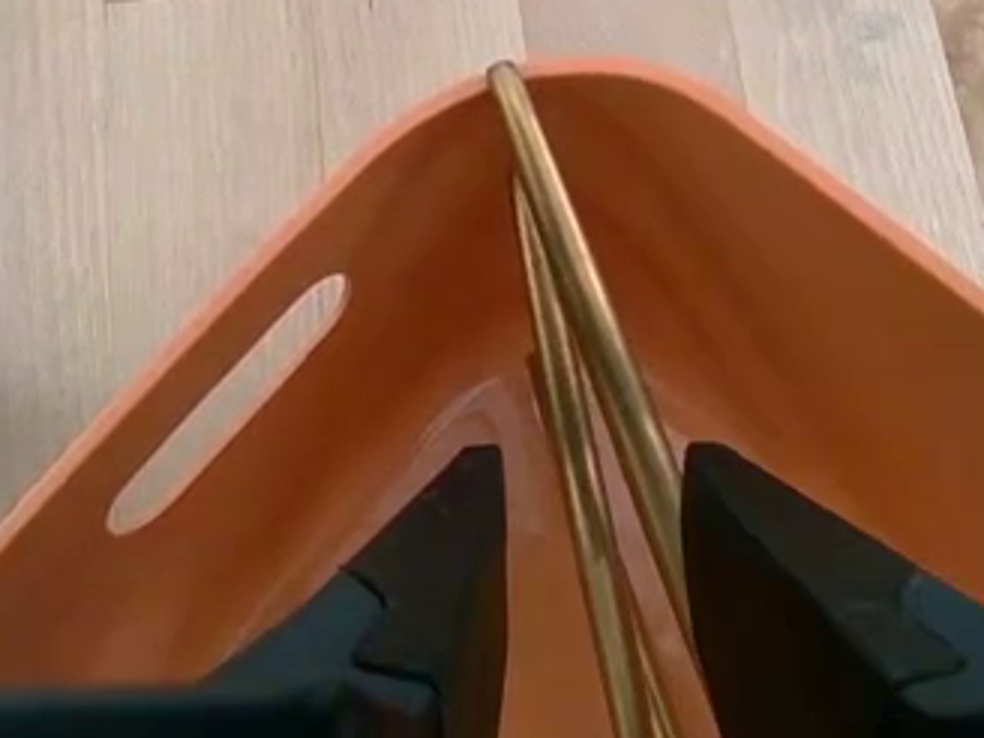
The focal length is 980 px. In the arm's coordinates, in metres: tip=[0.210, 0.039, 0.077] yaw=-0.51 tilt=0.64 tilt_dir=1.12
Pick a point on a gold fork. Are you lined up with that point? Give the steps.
Gold fork: at (559, 262)
Spot straight below the gripper: (566, 566)
Gap right in the image ≈ -0.002 m
Gap up in the image ≈ 0.033 m
Image right, in the arm's axes = (cos(yaw), sin(yaw)) = (cos(-0.51), sin(-0.51)) = (0.873, -0.488)
Image up, in the arm's axes = (-sin(yaw), cos(yaw)) = (0.488, 0.873)
Move = gap right × image right + gap up × image up = -0.002 × (0.873, -0.488) + 0.033 × (0.488, 0.873) = (0.014, 0.030) m
New position = tip + move = (0.210, 0.039) + (0.014, 0.030) = (0.224, 0.069) m
Length of the move = √(0.014² + 0.030²) = 0.033 m
Lined up (within 0.02 m)? 0.033 ≥ 0.02, so no
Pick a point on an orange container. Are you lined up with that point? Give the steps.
Orange container: at (892, 352)
Spot straight below the gripper: (566, 566)
Gap right in the image ≈ 0.047 m
Gap up in the image ≈ 0.027 m
Image right, in the arm's axes = (cos(yaw), sin(yaw)) = (cos(-0.51), sin(-0.51)) = (0.873, -0.488)
Image up, in the arm's axes = (-sin(yaw), cos(yaw)) = (0.488, 0.873)
Move = gap right × image right + gap up × image up = 0.047 × (0.873, -0.488) + 0.027 × (0.488, 0.873) = (0.054, 0.001) m
New position = tip + move = (0.210, 0.039) + (0.054, 0.001) = (0.264, 0.040) m
Length of the move = √(0.054² + 0.001²) = 0.054 m
Lined up (within 0.02 m)? 0.054 ≥ 0.02, so no
